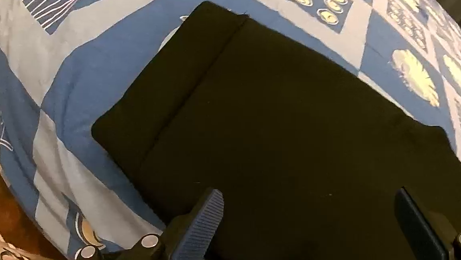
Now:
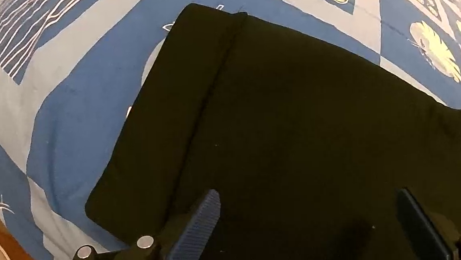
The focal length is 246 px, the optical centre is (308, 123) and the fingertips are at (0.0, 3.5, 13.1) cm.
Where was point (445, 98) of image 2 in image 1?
[415, 114]
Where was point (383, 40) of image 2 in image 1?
[364, 59]
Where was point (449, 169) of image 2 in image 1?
[411, 172]
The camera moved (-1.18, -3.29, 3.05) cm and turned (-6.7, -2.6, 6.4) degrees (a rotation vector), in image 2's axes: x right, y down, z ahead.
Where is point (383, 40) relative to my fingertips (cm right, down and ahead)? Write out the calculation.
Match in image 1: (364, 59)
Lens distortion: too large to triangulate
Estimated depth ≈ 27.2 cm
Right of the camera ≈ 8.9 cm
Down from the camera ≈ -9.8 cm
Offset = (right, down, depth) − fingertips = (8.9, -9.8, 27.2) − (0.0, 3.5, 13.1) = (8.9, -13.3, 14.1) cm
Between the fingers? no
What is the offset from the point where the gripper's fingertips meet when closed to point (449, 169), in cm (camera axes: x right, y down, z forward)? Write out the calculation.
Match in image 1: (411, 172)
Lens distortion: too large to triangulate
Estimated depth ≈ 20.1 cm
Right of the camera ≈ 13.3 cm
Down from the camera ≈ 4.4 cm
Offset = (right, down, depth) − fingertips = (13.3, 4.4, 20.1) − (0.0, 3.5, 13.1) = (13.3, 0.9, 7.0) cm
Between the fingers? no
